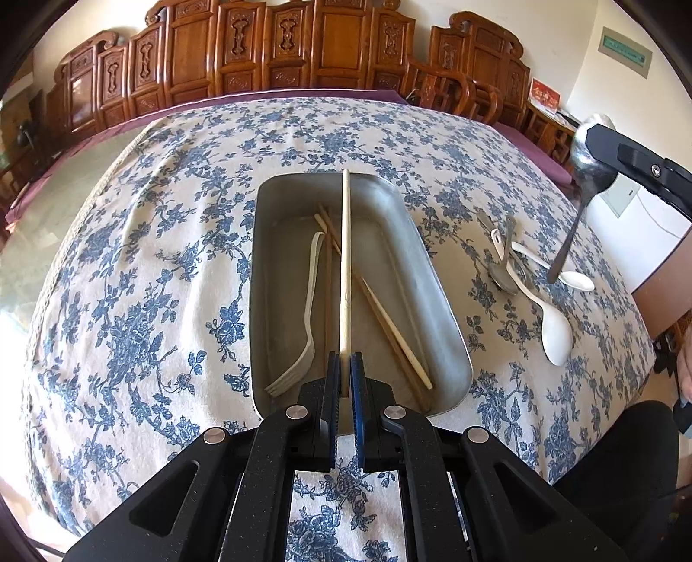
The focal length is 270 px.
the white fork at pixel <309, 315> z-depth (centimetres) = 19
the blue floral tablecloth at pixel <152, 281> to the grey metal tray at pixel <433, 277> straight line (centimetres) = 24
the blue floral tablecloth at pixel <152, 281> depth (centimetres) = 20
